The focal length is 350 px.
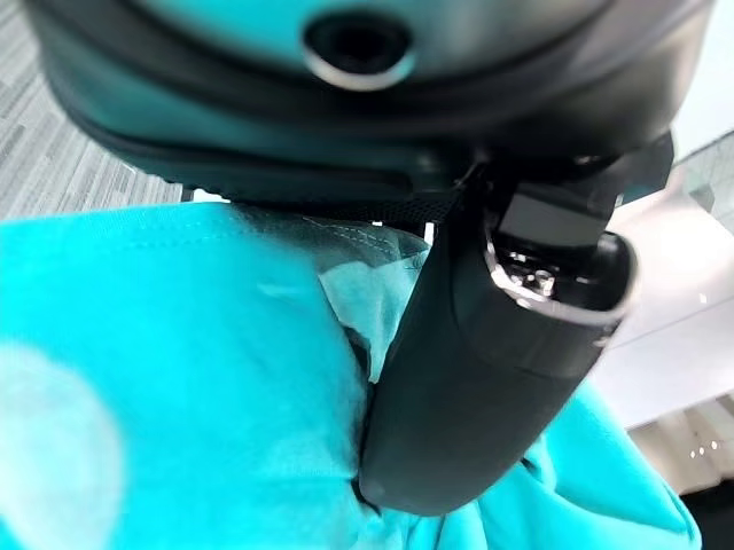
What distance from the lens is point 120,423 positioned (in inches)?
2.88

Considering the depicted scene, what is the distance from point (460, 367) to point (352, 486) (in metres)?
0.043

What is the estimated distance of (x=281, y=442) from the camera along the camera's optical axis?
0.075 meters

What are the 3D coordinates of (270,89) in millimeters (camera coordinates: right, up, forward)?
(-15, 27, 47)

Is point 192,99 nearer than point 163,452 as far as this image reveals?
Yes

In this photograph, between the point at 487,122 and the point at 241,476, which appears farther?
the point at 241,476

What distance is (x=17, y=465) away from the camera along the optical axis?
70 millimetres

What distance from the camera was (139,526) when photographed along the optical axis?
0.247 feet

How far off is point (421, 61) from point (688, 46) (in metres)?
0.034

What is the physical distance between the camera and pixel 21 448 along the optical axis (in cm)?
7.0

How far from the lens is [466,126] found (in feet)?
0.165

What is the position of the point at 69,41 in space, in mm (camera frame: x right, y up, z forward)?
(-38, 30, 41)

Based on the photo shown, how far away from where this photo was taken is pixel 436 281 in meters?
0.062

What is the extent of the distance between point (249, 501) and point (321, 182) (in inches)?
2.73

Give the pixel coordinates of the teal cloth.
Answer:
[173,401]

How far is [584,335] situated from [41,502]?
0.367ft

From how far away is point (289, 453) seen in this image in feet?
0.246
